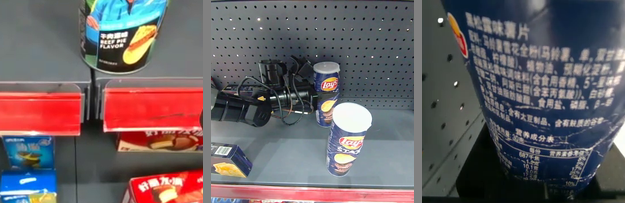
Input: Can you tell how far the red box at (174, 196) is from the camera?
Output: 51.6 cm.
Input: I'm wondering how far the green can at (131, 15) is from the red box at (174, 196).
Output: 38.5 cm.
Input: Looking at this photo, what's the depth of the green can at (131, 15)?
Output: 22.9 cm.
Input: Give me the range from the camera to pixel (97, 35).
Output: 24.3 cm.
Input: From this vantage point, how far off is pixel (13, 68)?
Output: 25.7 cm.
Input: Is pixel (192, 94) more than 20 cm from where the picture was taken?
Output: Yes.
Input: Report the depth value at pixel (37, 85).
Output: 25.2 cm.
